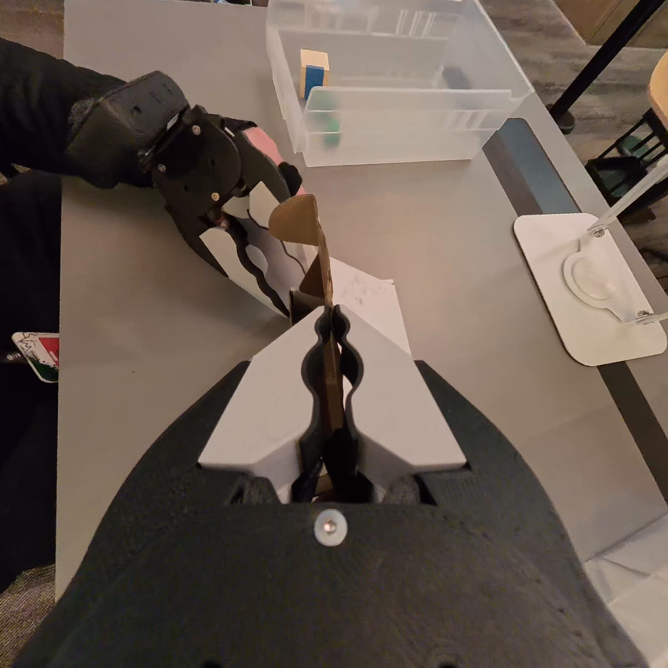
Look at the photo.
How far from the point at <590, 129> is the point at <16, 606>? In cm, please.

346.2 cm

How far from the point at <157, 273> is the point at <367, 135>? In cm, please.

29.8 cm

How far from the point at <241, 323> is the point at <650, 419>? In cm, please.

49.2 cm

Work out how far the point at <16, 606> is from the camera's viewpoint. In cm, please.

73.8 cm

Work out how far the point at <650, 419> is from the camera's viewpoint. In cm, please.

33.7 cm

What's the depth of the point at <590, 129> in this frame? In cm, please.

185.7 cm

